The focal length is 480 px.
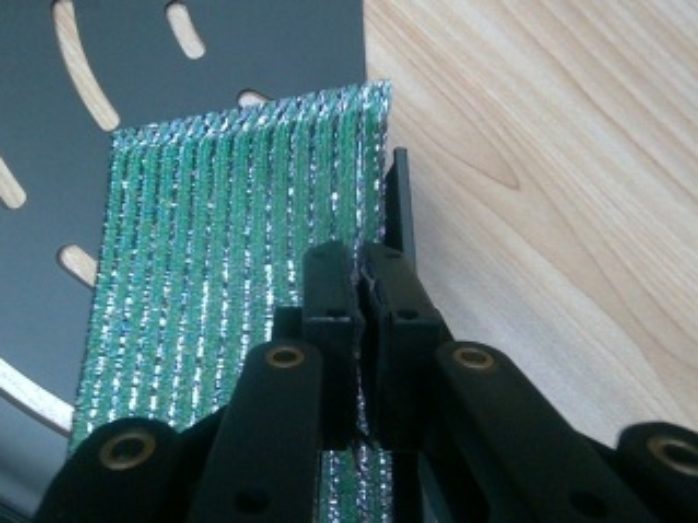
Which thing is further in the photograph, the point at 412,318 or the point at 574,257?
the point at 574,257

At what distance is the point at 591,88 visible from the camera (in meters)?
0.193

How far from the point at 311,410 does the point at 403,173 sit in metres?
0.069

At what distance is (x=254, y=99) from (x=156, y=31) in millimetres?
45

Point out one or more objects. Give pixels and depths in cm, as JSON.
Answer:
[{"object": "tray", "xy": [5, 132], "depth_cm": 15.1}]

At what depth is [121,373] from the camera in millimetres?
124

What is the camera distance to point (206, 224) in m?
0.131

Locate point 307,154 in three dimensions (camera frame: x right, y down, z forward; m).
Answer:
(-0.012, -0.029, 0.130)

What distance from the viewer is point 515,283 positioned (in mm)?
170

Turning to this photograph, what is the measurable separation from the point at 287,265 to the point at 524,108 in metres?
0.118

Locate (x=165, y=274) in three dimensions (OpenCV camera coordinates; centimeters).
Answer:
(-5.2, 0.4, 12.9)

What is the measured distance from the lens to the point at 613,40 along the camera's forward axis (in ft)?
0.654

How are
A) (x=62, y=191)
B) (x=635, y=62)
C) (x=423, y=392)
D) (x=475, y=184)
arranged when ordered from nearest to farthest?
(x=423, y=392) < (x=62, y=191) < (x=475, y=184) < (x=635, y=62)

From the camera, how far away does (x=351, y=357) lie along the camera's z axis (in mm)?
80

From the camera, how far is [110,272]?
133 millimetres

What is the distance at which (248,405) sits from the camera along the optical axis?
0.199 ft

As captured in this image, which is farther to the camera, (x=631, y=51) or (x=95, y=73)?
(x=631, y=51)

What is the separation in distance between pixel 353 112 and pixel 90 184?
0.092 m
